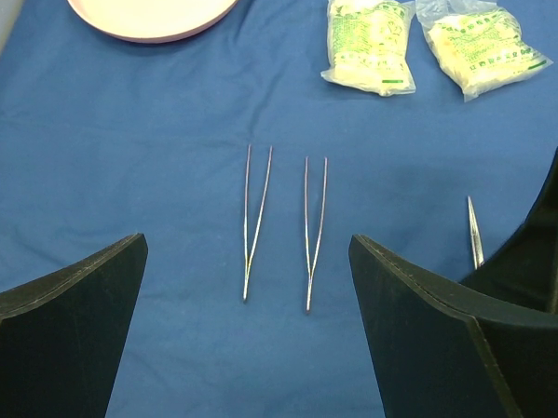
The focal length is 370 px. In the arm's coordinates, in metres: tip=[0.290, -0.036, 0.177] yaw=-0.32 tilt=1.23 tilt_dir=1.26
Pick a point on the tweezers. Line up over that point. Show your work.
Tweezers: pixel (248, 255)
Going straight down, the gripper lands at: (259, 289)
Error right in the picture ≈ -0.010 m
Error up in the picture ≈ 0.027 m
Picture right, in the arm's axes = (cos(yaw), sin(yaw)) = (cos(-0.32), sin(-0.32)) = (0.949, -0.315)
Picture up, in the arm's axes = (-sin(yaw), cos(yaw)) = (0.315, 0.949)
Move = error right × picture right + error up × picture up = -0.010 × (0.949, -0.315) + 0.027 × (0.315, 0.949) = (-0.001, 0.029) m
Target = tip + move = (0.290, -0.036) + (-0.001, 0.029) = (0.289, -0.007) m
Distance to move = √((-0.001)² + 0.029²) = 0.029 m
Already lined up (within 0.02 m)? 0.029 ≥ 0.02, so no
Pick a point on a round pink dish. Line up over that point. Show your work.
Round pink dish: pixel (134, 6)
Going straight down, the gripper lands at: (259, 289)
Error right in the picture ≈ -0.136 m
Error up in the picture ≈ 0.303 m
Picture right, in the arm's axes = (cos(yaw), sin(yaw)) = (cos(-0.32), sin(-0.32)) = (0.949, -0.315)
Picture up, in the arm's axes = (-sin(yaw), cos(yaw)) = (0.315, 0.949)
Move = error right × picture right + error up × picture up = -0.136 × (0.949, -0.315) + 0.303 × (0.315, 0.949) = (-0.034, 0.330) m
Target = tip + move = (0.290, -0.036) + (-0.034, 0.330) = (0.256, 0.294) m
Distance to move = √((-0.034)² + 0.330²) = 0.332 m
Already lined up (within 0.02 m)? 0.332 ≥ 0.02, so no
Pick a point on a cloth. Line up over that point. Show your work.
Cloth: pixel (102, 139)
Going straight down, the gripper lands at: (259, 289)
Error right in the picture ≈ -0.149 m
Error up in the picture ≈ 0.139 m
Picture right, in the arm's axes = (cos(yaw), sin(yaw)) = (cos(-0.32), sin(-0.32)) = (0.949, -0.315)
Picture up, in the arm's axes = (-sin(yaw), cos(yaw)) = (0.315, 0.949)
Move = error right × picture right + error up × picture up = -0.149 × (0.949, -0.315) + 0.139 × (0.315, 0.949) = (-0.098, 0.179) m
Target = tip + move = (0.290, -0.036) + (-0.098, 0.179) = (0.192, 0.143) m
Distance to move = √((-0.098)² + 0.179²) = 0.204 m
Already lined up (within 0.02 m)? 0.204 ≥ 0.02, so no
